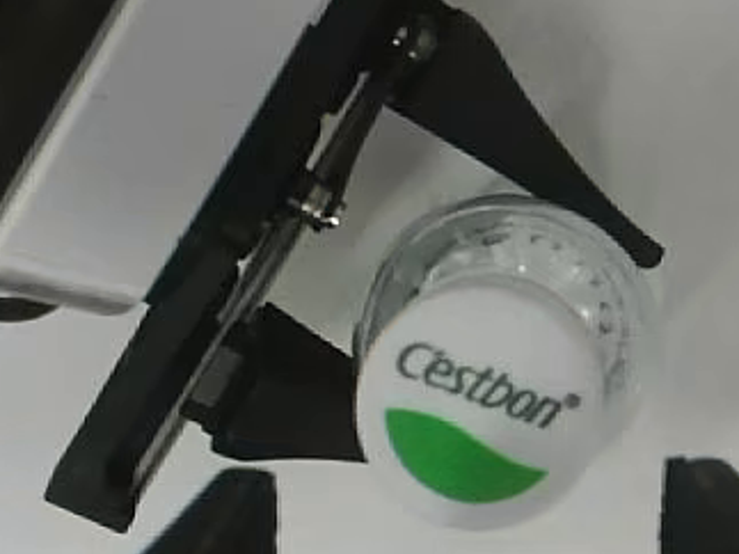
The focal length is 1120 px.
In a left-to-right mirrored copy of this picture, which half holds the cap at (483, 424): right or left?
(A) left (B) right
A
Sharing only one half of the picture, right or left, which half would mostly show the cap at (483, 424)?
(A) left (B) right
B
